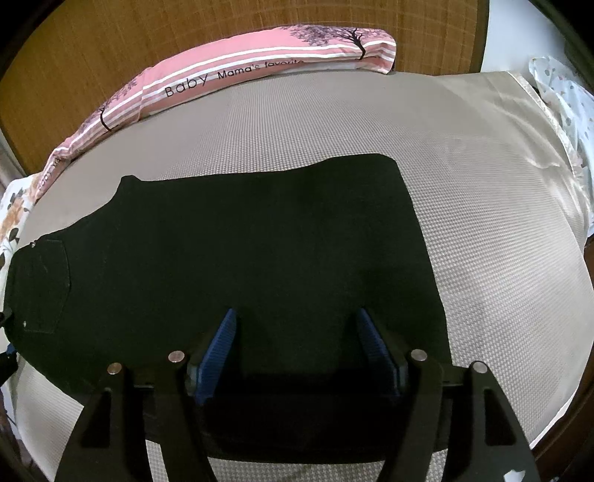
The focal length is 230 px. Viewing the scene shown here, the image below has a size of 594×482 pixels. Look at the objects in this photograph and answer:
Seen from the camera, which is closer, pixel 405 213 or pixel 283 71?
pixel 405 213

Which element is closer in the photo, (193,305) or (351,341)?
(351,341)

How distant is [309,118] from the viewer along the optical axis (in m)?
0.249

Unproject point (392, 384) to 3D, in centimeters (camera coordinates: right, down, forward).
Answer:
(3.3, 4.6, 6.4)

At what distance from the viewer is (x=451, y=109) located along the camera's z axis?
25.8 centimetres

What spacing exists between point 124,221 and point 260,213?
0.478 feet

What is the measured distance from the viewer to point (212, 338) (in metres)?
0.092

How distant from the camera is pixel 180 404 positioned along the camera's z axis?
0.170ft

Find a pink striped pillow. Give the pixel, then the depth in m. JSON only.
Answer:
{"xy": [260, 70], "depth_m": 0.335}

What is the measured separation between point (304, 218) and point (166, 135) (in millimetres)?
298

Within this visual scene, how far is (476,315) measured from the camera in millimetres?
116

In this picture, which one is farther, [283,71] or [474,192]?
[283,71]

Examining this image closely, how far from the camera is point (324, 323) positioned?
121 millimetres

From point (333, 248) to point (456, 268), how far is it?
94 mm

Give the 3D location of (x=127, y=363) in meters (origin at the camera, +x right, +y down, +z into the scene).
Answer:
(-0.121, 0.081, 0.118)

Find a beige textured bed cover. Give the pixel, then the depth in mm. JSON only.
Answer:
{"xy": [483, 260], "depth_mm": 134}

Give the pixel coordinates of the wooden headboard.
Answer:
(111, 44)

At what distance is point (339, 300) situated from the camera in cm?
12.7

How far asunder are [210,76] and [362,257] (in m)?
0.443

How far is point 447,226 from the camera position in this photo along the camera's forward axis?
153 mm
